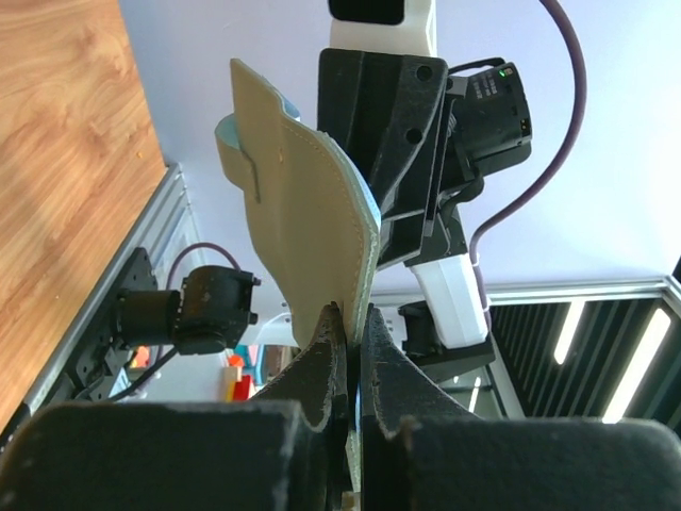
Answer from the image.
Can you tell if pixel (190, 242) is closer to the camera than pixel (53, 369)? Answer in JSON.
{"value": false}

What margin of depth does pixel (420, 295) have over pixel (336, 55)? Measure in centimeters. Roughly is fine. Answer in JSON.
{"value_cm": 68}

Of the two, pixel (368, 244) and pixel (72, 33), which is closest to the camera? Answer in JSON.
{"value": "pixel (368, 244)"}

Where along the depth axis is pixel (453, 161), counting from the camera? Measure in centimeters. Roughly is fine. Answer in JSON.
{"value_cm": 33}

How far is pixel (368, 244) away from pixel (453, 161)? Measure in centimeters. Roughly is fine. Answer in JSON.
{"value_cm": 23}

